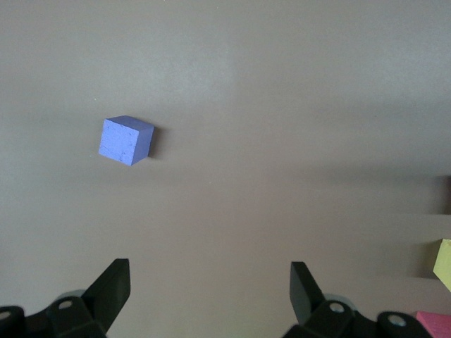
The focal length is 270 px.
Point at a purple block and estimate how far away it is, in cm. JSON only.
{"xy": [125, 140], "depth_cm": 42.9}
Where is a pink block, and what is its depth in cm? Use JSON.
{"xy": [437, 324], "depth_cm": 46.5}
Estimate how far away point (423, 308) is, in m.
0.487
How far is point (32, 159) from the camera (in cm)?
54.2
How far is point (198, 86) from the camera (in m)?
0.446
